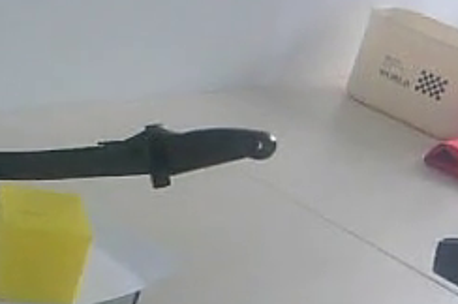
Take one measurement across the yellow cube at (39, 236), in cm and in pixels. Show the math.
Physical size ≈ 8.1 cm
Edges: (31, 300), (45, 191)
Size in the image = √((45 - 31)² + (300 - 191)²) = 110 px
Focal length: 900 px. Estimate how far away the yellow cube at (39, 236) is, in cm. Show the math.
Distance from the camera = focal length · physical size / size in the image = 900 · 8.1 / 110 = 66.3 cm
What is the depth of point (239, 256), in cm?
88.4
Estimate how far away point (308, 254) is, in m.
0.935
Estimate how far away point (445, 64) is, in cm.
151.5
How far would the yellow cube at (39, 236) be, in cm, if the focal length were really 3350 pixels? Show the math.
Distance from the camera = focal length · physical size / size in the image = 3350 · 8.1 / 110 = 246.7 cm
